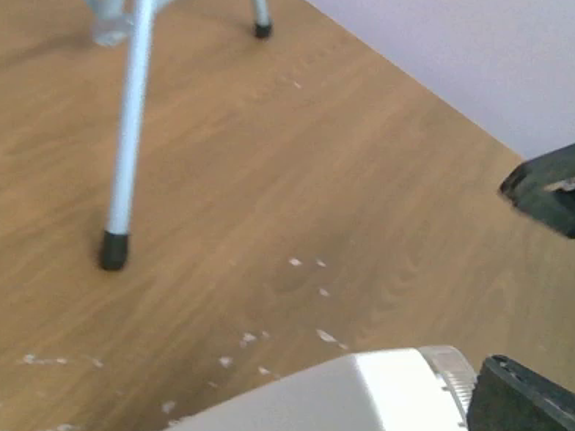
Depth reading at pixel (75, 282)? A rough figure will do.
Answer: 0.36 m
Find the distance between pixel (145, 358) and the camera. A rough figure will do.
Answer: 0.35 m
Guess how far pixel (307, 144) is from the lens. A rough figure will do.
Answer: 0.54 m
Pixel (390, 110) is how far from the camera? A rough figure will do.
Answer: 0.63 m
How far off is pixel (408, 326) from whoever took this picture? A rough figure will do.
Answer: 0.46 m
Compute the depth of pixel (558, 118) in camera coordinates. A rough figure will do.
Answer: 0.69 m
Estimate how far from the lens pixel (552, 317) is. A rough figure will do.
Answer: 0.53 m
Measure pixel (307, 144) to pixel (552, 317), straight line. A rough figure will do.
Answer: 0.26 m
